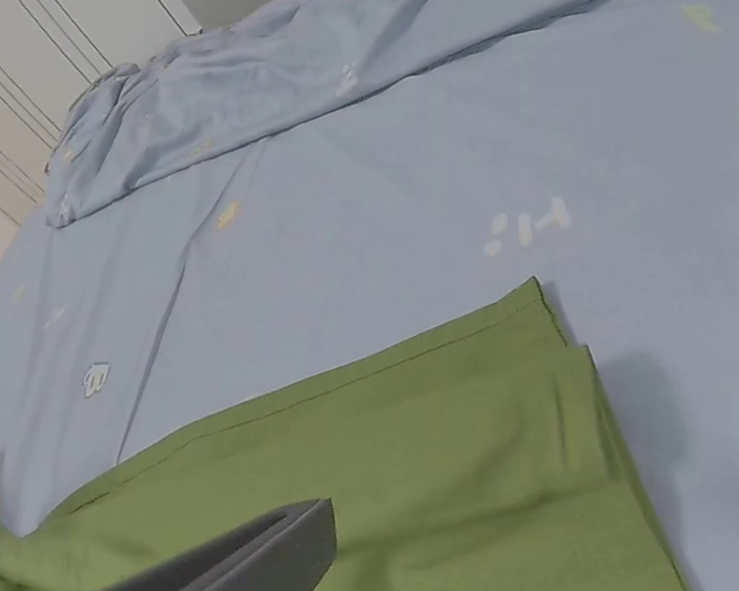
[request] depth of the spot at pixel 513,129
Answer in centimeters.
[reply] Looks like 31.0 cm.
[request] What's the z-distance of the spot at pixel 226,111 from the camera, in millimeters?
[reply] 585 mm or so.
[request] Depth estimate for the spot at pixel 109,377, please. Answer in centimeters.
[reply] It's 43.4 cm away.
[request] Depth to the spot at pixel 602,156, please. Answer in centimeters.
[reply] Roughly 25.2 cm.
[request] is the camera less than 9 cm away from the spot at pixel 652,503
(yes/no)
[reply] No.
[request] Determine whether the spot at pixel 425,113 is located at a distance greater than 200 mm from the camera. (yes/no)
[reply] Yes.
